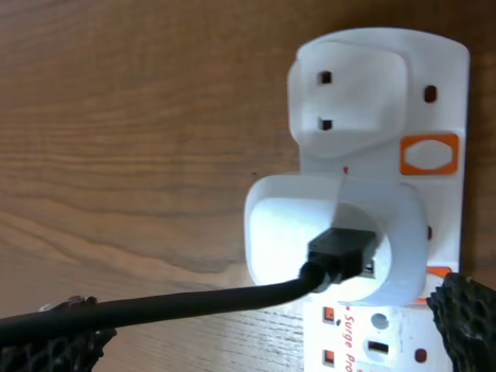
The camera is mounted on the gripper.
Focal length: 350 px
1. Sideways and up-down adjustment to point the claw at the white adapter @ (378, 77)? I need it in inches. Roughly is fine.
Right by 2 in and up by 2 in.
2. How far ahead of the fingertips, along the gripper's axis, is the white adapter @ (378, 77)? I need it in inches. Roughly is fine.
Approx. 3 in.
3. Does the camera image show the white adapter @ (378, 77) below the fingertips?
No.
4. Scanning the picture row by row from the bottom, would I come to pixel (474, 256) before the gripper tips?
No.
